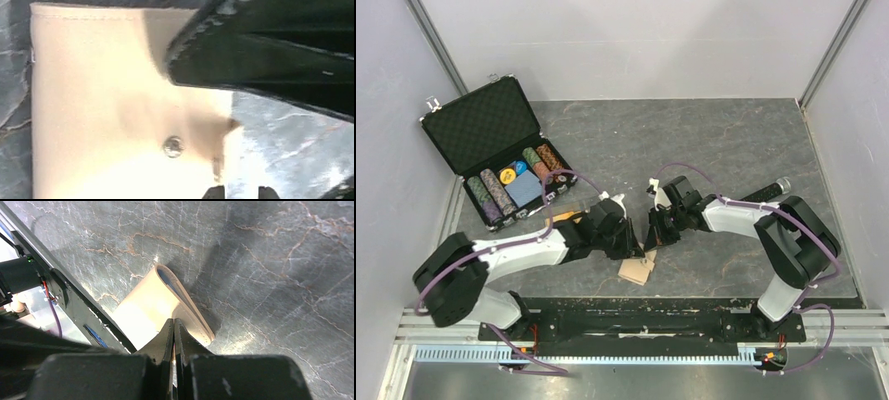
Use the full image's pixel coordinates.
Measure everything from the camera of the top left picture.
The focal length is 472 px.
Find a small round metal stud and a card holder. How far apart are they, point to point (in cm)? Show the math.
Small round metal stud: pixel (174, 146), depth ≈ 18.8 cm
Card holder: pixel (95, 118), depth ≈ 16.4 cm
Gap in the image plane ≈ 2.6 cm
Depth gap = 18.8 − 16.4 = 2.4 cm
Straight-line distance = √(gap in the image plane² + depth gap²) = √(2.6² + 2.4²) = 3.5 cm
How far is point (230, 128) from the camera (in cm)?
20.4
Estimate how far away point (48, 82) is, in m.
0.152
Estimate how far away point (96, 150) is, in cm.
16.7
